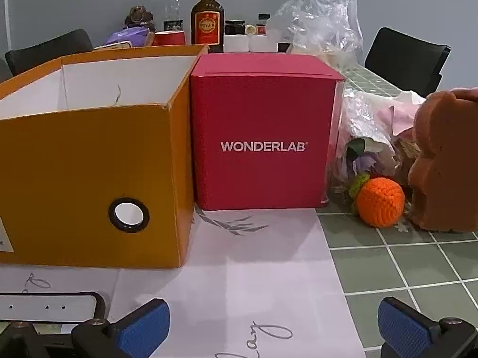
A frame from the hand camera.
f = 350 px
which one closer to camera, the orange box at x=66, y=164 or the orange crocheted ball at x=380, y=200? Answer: the orange box
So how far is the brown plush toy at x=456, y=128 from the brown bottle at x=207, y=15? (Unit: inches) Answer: approx 33.4 in
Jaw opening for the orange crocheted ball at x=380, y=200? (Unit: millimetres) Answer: roughly 38 mm
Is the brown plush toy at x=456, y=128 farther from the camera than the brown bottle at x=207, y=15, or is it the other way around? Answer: The brown bottle lies farther out.
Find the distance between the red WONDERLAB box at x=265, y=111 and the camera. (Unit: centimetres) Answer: That's 24.7 cm.
